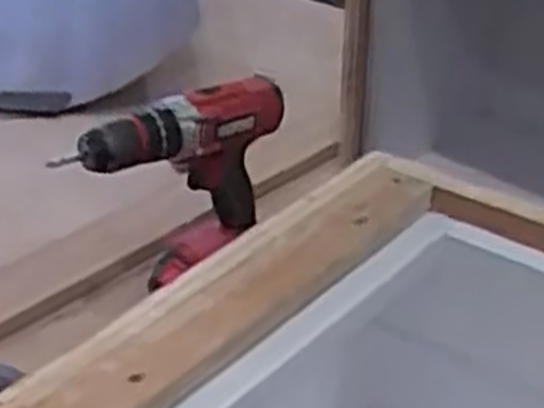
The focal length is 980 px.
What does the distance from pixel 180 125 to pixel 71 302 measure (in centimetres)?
23.1

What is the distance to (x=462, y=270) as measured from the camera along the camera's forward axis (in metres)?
0.658

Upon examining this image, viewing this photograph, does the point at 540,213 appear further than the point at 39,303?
No

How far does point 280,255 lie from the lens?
0.576 metres

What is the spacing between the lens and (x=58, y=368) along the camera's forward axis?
50.4 cm

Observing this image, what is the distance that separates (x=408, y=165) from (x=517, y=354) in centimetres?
14.3

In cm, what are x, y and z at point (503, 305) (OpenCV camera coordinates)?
(14.8, 6.5, 65.5)

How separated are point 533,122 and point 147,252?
461mm

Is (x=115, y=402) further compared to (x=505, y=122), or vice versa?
(x=505, y=122)

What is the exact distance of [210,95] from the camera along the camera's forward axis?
87.6cm

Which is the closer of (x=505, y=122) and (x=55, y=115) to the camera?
(x=505, y=122)

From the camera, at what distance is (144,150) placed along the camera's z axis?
82.0cm

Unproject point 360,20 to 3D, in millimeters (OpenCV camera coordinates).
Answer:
(109, -224, 1215)

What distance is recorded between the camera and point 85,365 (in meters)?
0.506

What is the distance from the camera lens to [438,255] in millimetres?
654

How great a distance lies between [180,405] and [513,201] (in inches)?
10.79

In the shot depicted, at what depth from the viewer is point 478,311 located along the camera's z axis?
670 millimetres

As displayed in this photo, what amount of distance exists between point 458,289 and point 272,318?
0.626ft

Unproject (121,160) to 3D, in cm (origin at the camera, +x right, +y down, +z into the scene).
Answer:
(-12.7, -3.7, 82.1)

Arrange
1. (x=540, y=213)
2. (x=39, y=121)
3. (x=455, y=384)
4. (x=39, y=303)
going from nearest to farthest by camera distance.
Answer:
(x=540, y=213) < (x=455, y=384) < (x=39, y=303) < (x=39, y=121)

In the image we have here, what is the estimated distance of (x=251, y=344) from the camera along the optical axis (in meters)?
0.512

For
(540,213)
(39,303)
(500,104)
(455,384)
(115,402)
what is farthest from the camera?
(500,104)

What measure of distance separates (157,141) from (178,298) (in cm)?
30.5
